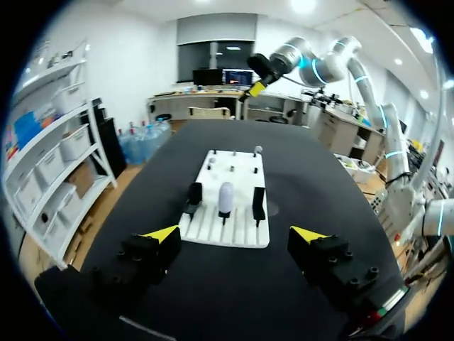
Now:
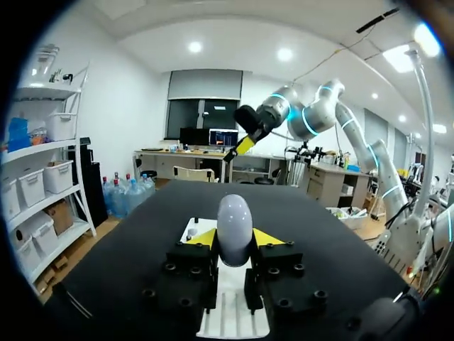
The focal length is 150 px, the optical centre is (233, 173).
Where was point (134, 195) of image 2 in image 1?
[151, 139]
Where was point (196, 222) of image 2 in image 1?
[214, 154]
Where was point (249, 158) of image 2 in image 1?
[264, 97]
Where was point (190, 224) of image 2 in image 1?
[209, 155]
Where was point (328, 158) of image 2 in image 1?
[344, 107]
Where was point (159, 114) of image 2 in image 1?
[169, 60]
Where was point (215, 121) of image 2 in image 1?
[229, 61]
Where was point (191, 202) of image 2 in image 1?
[209, 138]
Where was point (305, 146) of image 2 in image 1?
[321, 91]
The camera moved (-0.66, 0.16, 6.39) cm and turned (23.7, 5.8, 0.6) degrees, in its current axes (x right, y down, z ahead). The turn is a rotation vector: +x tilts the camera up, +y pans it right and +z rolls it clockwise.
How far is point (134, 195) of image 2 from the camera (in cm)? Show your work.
Same point in image 1: (151, 139)
Lens distortion: too large to triangulate
Depth by eye ~ 136.9 cm
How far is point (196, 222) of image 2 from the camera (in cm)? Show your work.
Same point in image 1: (214, 154)
Lens distortion: small
Corrected for the turn = (214, 154) rotated by (-23.7, -5.8, -0.6) degrees = (197, 218)
Shift in y = 218 - 222 = -4 px, too small to triangulate
Depth by eye ~ 35.9 cm
